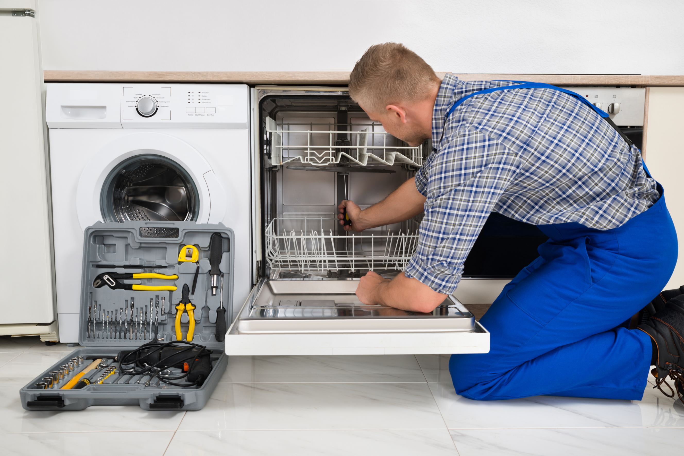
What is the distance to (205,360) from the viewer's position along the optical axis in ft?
4.40

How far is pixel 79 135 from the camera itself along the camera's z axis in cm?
156

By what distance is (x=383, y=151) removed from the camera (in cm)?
183

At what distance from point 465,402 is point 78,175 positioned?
145cm

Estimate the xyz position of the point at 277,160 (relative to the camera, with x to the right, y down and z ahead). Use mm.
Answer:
(-237, -246, 1674)

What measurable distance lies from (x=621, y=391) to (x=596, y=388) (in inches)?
2.7

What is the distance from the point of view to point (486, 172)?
101cm

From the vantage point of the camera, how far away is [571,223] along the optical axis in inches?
48.1

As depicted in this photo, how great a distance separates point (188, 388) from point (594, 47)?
8.00ft

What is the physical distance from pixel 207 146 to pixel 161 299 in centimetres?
54

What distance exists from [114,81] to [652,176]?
75.7 inches

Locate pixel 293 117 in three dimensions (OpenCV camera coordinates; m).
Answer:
(-0.21, -0.47, 1.94)

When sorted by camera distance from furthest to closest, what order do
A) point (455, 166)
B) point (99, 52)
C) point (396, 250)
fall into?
1. point (99, 52)
2. point (396, 250)
3. point (455, 166)

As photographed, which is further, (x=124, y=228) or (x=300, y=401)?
(x=124, y=228)

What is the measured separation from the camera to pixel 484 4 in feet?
7.55

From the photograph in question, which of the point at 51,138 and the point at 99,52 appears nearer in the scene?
the point at 51,138

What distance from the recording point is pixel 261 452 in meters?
1.01

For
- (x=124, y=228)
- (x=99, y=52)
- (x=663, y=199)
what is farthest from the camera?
(x=99, y=52)

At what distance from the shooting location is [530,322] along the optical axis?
48.3 inches

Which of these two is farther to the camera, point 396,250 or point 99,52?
point 99,52

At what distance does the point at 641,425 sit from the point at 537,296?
1.27ft

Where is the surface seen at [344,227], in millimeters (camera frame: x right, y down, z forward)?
(9, -3, 1721)

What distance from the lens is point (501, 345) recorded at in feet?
4.08
